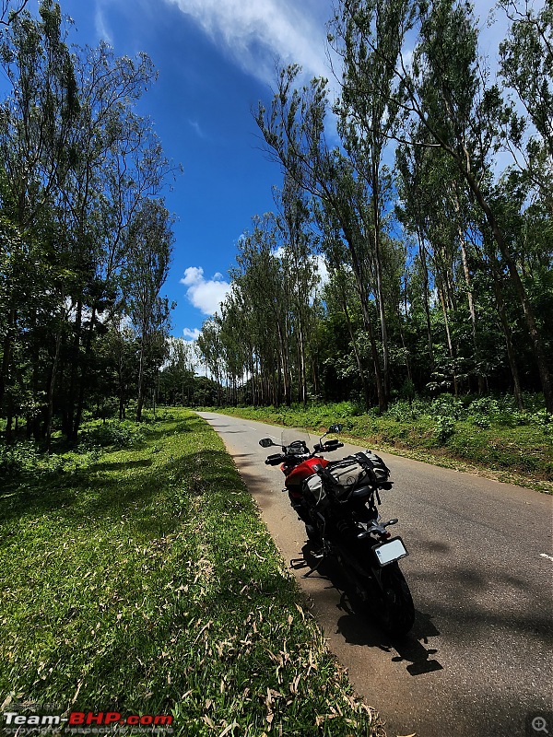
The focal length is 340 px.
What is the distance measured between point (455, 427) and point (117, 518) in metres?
8.43

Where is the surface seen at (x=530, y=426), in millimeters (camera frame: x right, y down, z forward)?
(6313, 1432, 8375)

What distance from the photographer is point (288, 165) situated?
53.1ft

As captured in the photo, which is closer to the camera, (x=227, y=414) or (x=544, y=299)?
(x=544, y=299)

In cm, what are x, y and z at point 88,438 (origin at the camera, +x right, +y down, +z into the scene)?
(-849, 314, 1518)

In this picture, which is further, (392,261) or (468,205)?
(392,261)

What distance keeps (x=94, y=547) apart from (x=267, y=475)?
175 inches

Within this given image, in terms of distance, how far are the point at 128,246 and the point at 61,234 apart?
525 cm

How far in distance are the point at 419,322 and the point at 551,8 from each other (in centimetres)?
1542

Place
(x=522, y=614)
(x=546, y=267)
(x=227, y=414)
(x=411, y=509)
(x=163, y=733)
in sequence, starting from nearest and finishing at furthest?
(x=163, y=733) < (x=522, y=614) < (x=411, y=509) < (x=546, y=267) < (x=227, y=414)

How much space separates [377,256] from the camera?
15.0m

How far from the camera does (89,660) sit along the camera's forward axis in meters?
2.27

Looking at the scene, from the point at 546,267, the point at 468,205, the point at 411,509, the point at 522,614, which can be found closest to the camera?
the point at 522,614

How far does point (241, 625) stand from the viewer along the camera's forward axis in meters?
2.50

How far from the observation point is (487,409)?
35.2ft

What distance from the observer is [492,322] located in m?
18.1

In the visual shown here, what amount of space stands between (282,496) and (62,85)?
1497 cm

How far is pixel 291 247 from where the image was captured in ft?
74.7

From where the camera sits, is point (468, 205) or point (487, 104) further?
point (468, 205)

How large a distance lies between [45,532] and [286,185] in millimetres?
22107

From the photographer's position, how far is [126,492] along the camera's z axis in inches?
259

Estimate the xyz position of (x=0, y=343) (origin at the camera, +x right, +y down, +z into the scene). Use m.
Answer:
(-8.38, -0.77, 10.23)

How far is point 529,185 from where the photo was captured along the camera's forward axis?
14672mm
